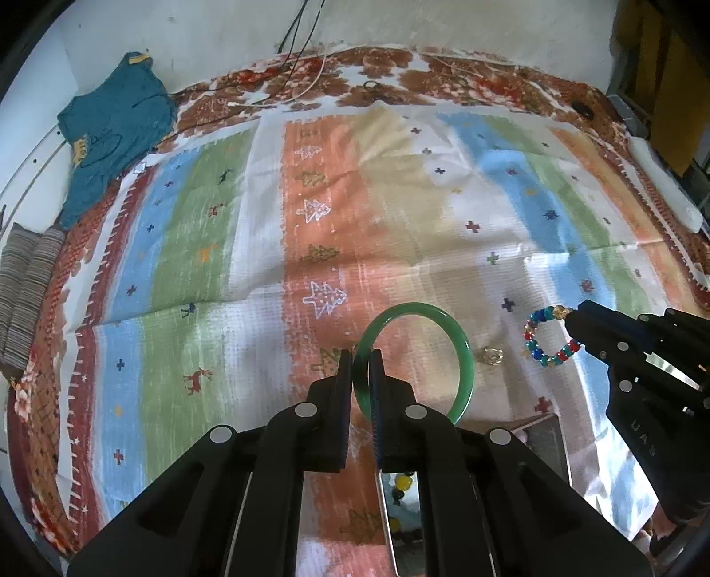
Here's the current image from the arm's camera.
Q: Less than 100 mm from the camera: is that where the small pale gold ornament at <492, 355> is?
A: Nope
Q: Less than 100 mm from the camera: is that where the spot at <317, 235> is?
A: Nope
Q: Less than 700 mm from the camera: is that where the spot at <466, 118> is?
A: Yep
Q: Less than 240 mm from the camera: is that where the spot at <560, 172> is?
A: Nope
